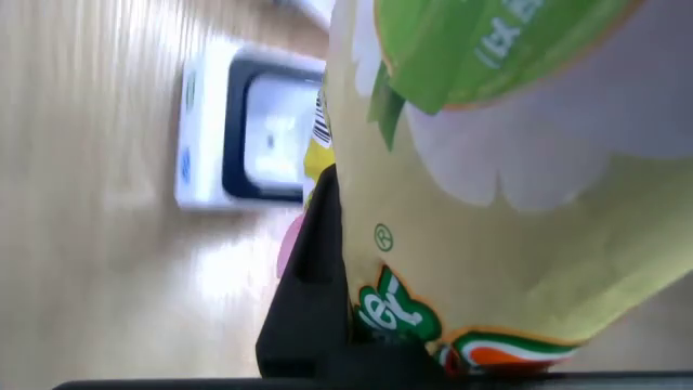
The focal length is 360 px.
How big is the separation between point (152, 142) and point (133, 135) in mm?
10

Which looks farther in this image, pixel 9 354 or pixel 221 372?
pixel 221 372

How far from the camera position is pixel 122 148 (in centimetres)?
19.9

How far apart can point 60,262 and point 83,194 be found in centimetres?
3.8

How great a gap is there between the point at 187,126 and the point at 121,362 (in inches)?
5.69

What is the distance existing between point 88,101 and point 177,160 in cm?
5.4

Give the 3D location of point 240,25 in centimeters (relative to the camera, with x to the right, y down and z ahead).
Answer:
(-7.1, -11.1, 23.4)

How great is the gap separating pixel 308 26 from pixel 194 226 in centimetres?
16.2

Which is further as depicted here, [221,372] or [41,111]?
[221,372]

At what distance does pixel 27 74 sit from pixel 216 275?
14.8 centimetres

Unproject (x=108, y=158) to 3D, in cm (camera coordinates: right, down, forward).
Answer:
(-13.4, -1.9, 19.5)

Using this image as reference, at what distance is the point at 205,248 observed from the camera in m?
0.229

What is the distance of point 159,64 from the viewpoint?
20.8 cm

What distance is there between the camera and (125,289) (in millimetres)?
203

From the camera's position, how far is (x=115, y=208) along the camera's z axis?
0.651 ft

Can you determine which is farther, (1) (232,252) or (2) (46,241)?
(1) (232,252)

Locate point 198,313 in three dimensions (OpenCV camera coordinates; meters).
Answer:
(-0.097, 0.079, 0.228)

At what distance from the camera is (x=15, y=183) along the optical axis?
0.569 feet

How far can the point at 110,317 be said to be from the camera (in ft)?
0.656

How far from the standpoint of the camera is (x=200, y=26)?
0.719 ft

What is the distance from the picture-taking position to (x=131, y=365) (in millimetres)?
207
